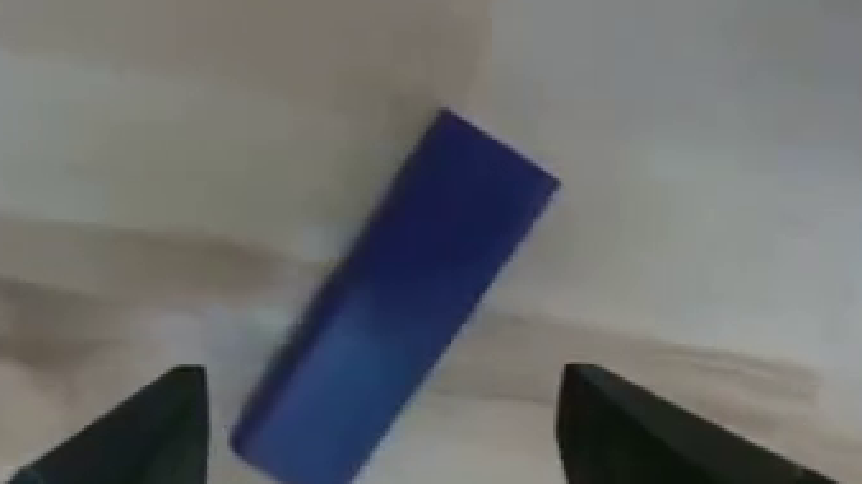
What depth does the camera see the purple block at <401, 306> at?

151 mm

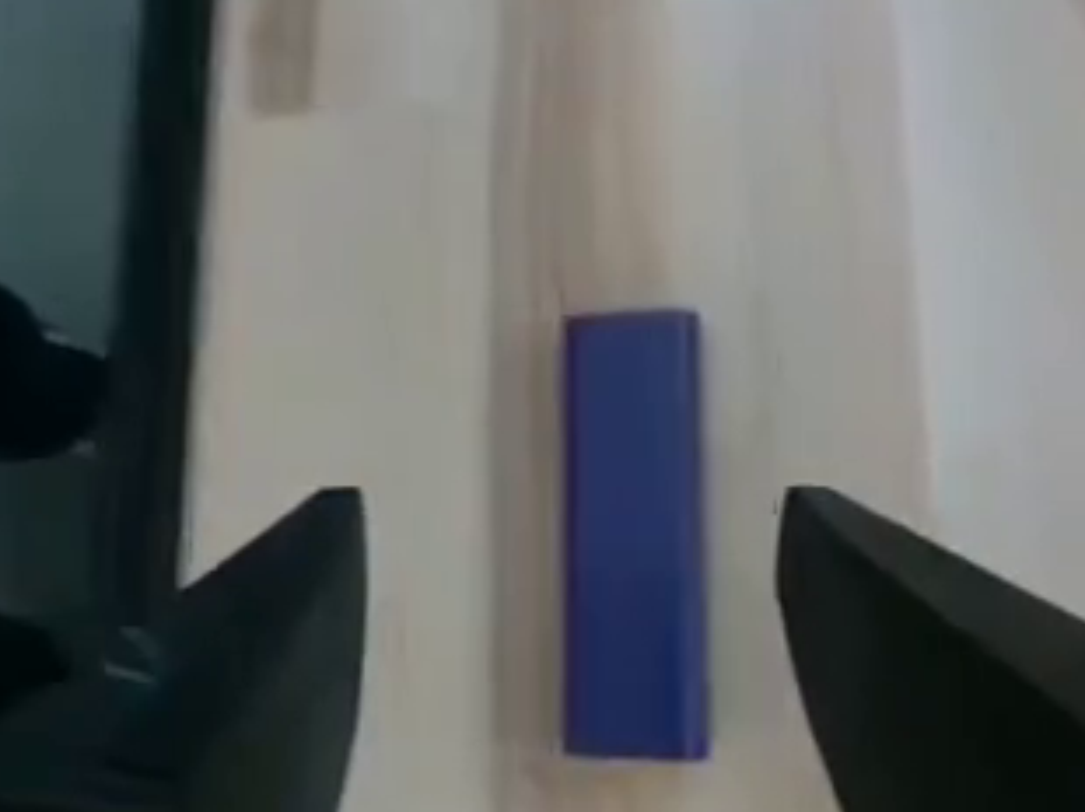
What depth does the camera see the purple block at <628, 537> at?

196 mm

